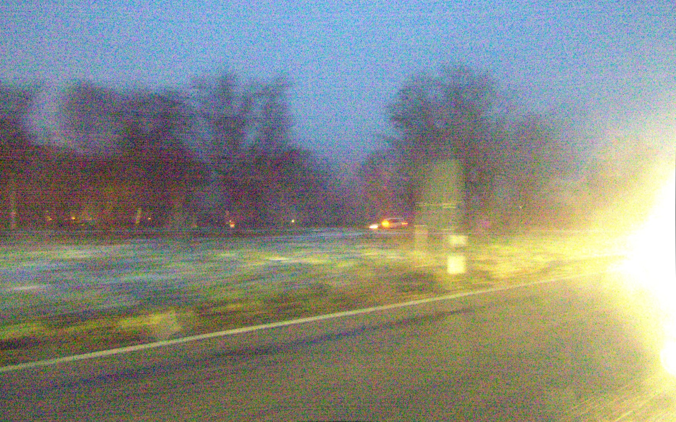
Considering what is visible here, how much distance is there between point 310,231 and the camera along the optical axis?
68.6 feet

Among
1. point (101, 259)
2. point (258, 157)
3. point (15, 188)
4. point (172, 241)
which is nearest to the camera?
point (101, 259)

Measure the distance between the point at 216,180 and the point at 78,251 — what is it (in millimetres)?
10746

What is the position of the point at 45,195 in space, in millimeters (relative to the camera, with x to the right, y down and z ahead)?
(-49126, -2880, 57739)

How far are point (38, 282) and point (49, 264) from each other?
7.17 ft

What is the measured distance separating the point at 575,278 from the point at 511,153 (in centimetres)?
1361

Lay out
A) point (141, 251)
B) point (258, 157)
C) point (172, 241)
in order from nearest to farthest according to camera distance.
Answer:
point (141, 251)
point (172, 241)
point (258, 157)

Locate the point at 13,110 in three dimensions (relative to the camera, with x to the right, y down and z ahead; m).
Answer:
(-18.29, -5.54, 19.38)

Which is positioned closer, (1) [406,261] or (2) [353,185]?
(1) [406,261]

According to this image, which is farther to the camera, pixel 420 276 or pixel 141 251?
pixel 141 251

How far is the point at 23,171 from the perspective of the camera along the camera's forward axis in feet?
65.4

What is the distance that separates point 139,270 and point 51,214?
68.5m

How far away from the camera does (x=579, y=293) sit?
6.50 metres

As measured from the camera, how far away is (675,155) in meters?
24.9

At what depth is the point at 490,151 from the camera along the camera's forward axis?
19112mm

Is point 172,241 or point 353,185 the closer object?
point 172,241

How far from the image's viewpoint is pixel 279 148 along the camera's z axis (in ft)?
66.0

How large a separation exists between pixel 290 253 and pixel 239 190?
1028cm

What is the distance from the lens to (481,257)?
10540mm

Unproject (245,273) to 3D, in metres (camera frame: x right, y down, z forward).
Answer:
(-1.97, 1.19, 7.20)

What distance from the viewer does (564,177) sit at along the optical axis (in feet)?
70.7

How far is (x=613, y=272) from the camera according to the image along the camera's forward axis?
8.72 meters

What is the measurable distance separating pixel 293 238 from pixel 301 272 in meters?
8.94
